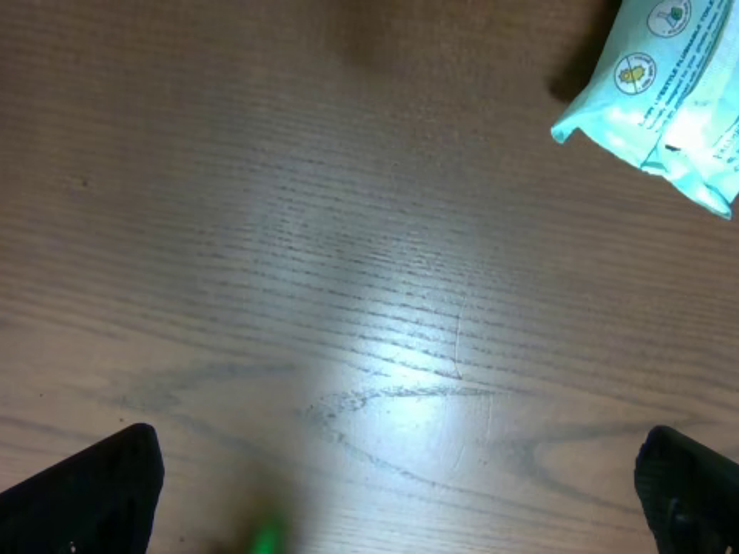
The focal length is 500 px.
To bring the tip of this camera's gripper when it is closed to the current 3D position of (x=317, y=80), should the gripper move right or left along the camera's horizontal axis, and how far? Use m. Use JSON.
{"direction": "left", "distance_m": 0.024}

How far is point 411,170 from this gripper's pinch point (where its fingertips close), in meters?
0.143

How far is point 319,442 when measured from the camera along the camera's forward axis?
11.17 inches

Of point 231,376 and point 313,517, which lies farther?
point 313,517

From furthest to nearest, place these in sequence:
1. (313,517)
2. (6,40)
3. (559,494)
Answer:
(313,517)
(559,494)
(6,40)

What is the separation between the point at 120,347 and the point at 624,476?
28.7 centimetres

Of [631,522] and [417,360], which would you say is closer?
[417,360]

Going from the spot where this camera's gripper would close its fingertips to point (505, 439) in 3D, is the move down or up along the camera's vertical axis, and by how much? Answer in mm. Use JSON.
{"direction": "down", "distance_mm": 56}

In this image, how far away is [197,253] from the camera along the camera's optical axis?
23.8 centimetres

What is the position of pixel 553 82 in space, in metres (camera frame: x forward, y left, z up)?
(0.194, -0.073, 0.077)

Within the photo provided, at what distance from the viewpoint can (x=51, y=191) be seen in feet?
0.754

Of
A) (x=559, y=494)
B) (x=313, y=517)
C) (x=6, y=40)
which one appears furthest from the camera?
(x=313, y=517)

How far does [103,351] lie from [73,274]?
0.146 feet

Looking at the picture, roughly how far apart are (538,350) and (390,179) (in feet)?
0.374

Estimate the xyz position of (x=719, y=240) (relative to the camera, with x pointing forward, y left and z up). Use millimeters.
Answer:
(216, -158, 16)

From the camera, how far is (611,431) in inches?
10.47

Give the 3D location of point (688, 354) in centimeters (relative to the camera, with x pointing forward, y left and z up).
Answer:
(24.2, -16.1, -3.9)

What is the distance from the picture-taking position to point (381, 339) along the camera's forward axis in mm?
251

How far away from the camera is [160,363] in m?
0.267

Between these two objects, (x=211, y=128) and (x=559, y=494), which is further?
(x=559, y=494)

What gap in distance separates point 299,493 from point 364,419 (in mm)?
71

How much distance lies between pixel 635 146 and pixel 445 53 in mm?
79

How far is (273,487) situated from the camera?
0.302m

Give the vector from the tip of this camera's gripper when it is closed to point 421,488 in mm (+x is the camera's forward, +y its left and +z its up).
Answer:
(199, -27, -92)

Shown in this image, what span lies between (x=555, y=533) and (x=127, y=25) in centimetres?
34.8

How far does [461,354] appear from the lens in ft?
0.827

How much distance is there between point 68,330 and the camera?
26.2 cm
